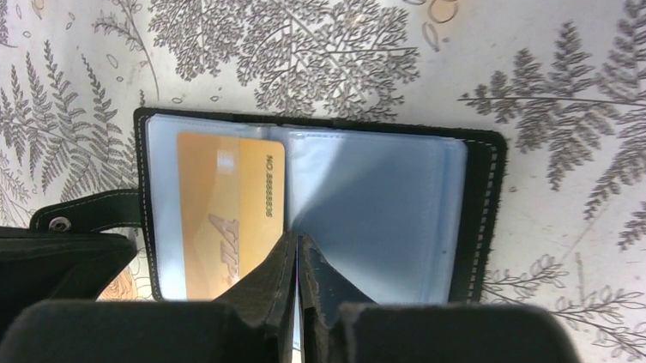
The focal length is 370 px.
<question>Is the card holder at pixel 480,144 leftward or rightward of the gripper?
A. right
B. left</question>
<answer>A</answer>
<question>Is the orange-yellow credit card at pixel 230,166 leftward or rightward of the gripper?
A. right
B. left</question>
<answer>B</answer>
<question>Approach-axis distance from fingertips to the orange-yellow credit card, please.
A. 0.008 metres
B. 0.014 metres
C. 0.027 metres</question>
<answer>C</answer>
